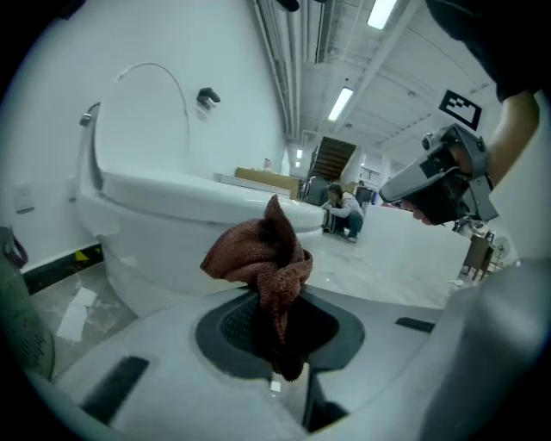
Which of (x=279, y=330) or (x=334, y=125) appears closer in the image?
(x=279, y=330)

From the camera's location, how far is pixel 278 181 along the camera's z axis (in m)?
1.568

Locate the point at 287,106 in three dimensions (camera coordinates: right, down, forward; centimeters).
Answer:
(29.3, -275.3, 254.7)

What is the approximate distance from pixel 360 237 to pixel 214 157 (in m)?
1.987

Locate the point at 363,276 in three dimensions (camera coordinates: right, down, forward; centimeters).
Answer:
(68.5, 43.5, 84.4)

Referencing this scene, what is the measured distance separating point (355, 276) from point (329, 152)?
4.955 m

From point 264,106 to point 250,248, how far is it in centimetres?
268.5

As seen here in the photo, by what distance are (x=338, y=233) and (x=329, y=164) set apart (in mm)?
3877

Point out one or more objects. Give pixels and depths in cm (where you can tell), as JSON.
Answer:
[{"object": "cloth", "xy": [259, 253], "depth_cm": 9.5}, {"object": "bowl", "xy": [173, 224]}]

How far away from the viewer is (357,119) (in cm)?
251.3

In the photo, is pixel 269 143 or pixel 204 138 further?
pixel 269 143

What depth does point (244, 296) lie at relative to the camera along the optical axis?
7.7cm

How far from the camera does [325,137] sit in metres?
3.813

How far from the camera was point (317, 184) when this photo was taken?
407.0cm

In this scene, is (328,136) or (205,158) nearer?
(205,158)

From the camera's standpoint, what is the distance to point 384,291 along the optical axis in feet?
2.199

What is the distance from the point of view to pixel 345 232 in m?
2.122

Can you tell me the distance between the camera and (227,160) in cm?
137.9
